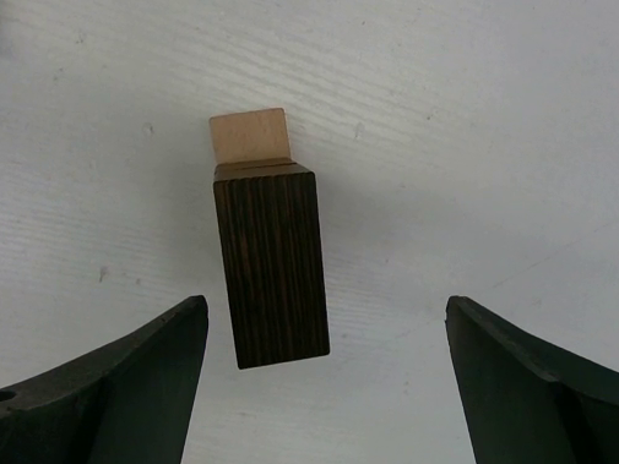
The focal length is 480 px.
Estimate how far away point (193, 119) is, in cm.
19.8
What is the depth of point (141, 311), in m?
0.211
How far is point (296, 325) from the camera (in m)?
0.150
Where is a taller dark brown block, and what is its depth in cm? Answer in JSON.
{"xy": [265, 198], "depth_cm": 13.9}
